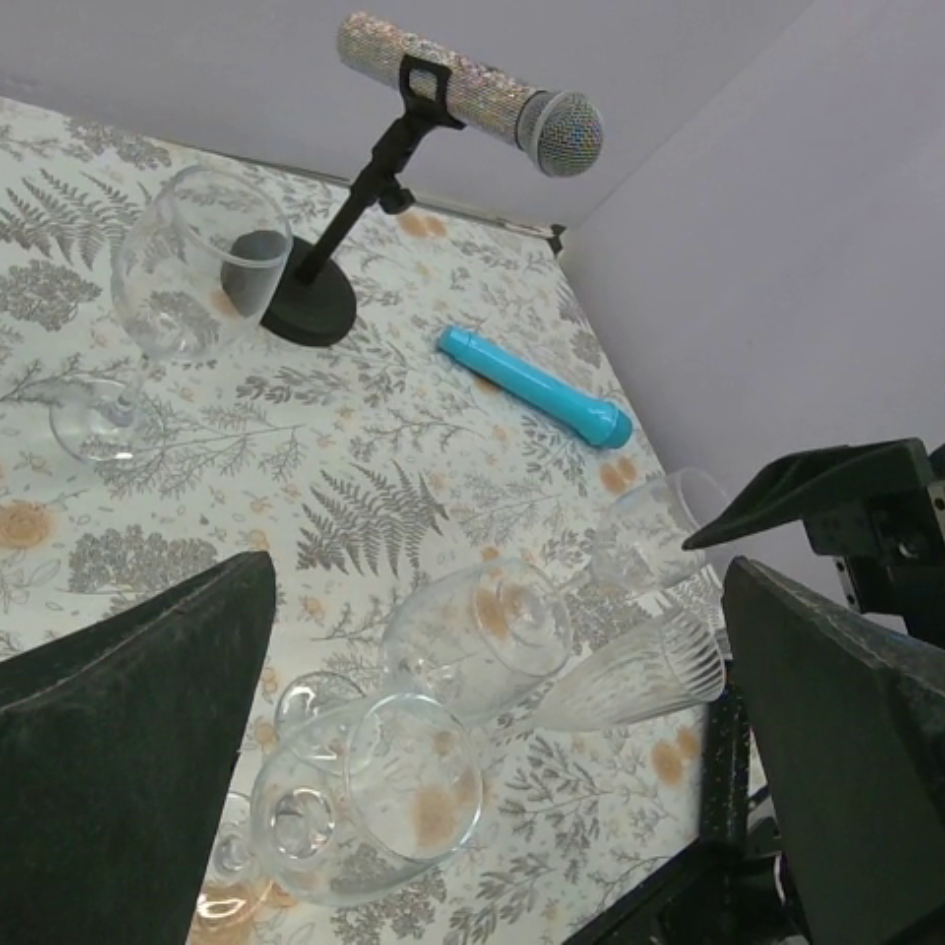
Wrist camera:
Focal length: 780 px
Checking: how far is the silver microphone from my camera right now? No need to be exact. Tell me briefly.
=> Approximately 18 inches.
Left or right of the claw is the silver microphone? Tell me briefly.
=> The silver microphone? right.
